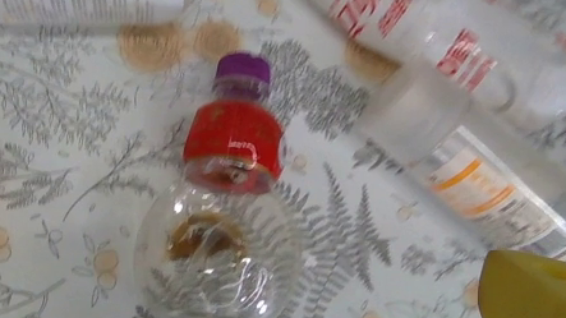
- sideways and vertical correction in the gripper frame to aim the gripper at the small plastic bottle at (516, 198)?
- Right: 15.8 centimetres, down: 9.1 centimetres.
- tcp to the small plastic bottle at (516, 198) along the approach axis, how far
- 14.4 centimetres.
